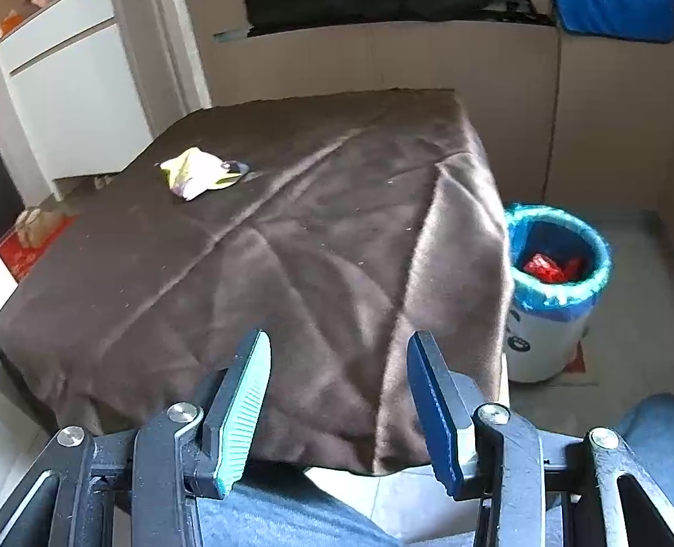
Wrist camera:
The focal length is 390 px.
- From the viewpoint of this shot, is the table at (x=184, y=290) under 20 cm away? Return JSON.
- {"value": false}
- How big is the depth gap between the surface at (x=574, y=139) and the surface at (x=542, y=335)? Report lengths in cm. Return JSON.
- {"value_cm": 23.4}
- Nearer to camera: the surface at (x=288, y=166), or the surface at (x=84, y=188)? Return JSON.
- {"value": "surface at (x=288, y=166)"}
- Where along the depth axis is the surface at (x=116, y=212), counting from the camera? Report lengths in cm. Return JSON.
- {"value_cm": 44.7}
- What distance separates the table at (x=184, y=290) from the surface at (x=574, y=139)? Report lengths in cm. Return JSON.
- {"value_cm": 98.0}
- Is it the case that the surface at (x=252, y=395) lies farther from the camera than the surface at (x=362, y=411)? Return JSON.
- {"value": false}
